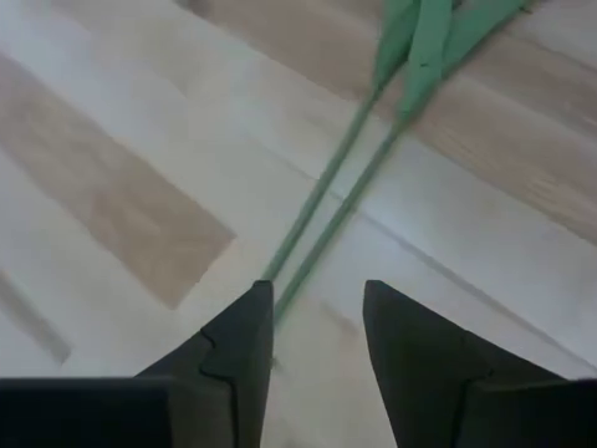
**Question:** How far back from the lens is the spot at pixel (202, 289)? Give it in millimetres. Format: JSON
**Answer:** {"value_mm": 185}

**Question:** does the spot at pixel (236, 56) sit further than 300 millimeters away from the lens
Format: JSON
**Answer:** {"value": false}

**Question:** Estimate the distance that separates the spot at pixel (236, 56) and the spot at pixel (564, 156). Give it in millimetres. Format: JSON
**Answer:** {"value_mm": 170}

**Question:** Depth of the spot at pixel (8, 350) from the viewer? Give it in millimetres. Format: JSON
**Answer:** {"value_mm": 187}

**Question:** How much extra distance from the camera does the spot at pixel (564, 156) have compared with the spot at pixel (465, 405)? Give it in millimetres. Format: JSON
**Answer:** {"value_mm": 124}

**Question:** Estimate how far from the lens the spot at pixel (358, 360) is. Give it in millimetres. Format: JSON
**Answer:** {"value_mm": 167}

